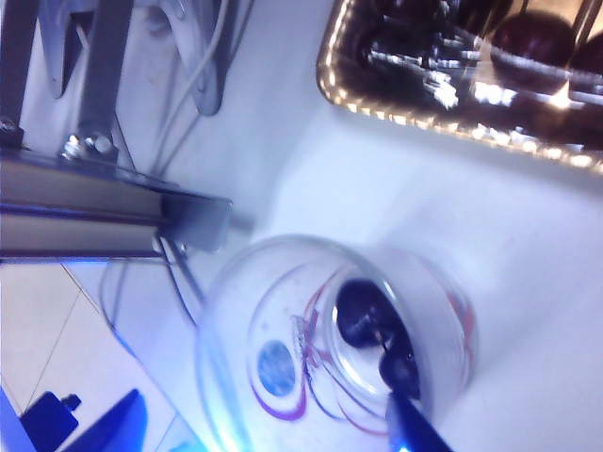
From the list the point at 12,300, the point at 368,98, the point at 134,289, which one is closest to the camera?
the point at 368,98

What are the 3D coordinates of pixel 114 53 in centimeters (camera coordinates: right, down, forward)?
(-10.9, -9.7, 24.4)

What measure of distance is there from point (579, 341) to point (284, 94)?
0.612ft

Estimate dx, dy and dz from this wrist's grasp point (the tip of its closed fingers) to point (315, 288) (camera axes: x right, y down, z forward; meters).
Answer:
(0.013, -0.009, 0.095)

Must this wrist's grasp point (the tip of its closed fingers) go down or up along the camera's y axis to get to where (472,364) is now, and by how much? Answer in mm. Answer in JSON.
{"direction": "down", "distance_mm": 24}

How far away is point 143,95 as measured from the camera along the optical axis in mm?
309

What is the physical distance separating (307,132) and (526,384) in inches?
6.26

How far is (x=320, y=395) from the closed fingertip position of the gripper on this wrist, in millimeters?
97

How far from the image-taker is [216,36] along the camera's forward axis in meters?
0.258

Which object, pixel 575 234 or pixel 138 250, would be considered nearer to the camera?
pixel 575 234

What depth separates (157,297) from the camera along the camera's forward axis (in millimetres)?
288

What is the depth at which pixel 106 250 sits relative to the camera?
0.221 meters

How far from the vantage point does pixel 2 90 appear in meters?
0.300

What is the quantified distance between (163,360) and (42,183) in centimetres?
14.4

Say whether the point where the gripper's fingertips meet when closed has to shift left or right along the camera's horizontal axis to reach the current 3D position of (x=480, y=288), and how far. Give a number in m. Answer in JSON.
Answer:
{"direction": "right", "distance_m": 0.085}

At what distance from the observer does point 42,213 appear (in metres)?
0.190

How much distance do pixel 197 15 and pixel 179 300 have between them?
0.176 m

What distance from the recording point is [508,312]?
0.597 ft

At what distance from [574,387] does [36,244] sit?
232 millimetres

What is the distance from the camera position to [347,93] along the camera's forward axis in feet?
0.664

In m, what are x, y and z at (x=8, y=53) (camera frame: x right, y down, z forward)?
(-0.207, -0.119, 0.296)

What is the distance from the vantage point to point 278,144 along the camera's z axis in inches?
9.70

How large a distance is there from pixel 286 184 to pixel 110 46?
0.412 feet

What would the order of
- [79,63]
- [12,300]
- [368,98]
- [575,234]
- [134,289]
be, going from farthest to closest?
[12,300] → [79,63] → [134,289] → [368,98] → [575,234]

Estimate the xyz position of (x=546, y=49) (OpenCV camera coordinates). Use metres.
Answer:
(0.088, -0.064, 0.158)

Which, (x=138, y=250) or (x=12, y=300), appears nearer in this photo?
(x=138, y=250)

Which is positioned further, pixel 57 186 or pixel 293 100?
pixel 293 100
